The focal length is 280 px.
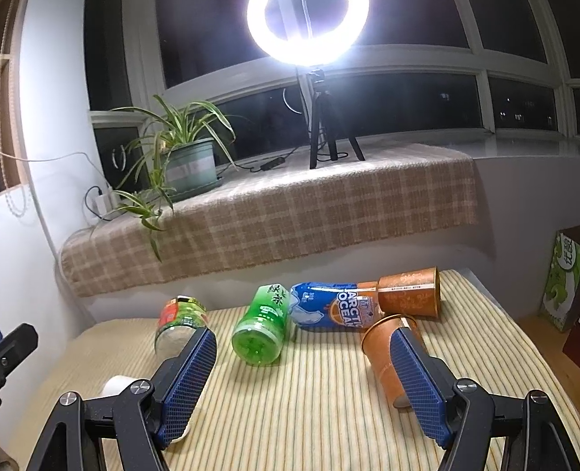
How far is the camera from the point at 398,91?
1006 mm

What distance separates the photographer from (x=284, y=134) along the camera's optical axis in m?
1.11

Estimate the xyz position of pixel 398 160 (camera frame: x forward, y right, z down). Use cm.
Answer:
(41.9, 17.8, -12.6)

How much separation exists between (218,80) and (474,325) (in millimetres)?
1167

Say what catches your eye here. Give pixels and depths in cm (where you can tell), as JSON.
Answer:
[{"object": "blue Arctic Ocean bottle", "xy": [331, 307], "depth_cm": 33.3}, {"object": "cloth", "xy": [309, 443], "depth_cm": 20.5}, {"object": "orange paper cup", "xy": [383, 358]}, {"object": "white cup", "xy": [117, 385], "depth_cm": 22.7}, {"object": "green bottle", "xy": [262, 329], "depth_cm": 30.5}]

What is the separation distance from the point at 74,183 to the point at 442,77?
4.733 ft

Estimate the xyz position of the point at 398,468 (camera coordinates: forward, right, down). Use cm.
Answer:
(15.6, 9.1, 19.6)

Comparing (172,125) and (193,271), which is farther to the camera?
(172,125)

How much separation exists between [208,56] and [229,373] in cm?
118.7

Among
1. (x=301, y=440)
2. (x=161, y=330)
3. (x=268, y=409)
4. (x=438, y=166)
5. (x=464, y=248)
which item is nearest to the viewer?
(x=301, y=440)

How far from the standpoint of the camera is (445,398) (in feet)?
0.20

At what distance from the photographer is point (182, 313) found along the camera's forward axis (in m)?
0.34

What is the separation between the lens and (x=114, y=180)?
0.80 metres

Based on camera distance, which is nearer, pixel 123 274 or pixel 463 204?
pixel 463 204

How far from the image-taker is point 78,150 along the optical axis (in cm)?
59.3

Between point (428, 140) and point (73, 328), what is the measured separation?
1391 millimetres

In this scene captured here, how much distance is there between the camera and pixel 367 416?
0.721 feet

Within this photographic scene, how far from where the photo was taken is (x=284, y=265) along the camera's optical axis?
0.47 metres
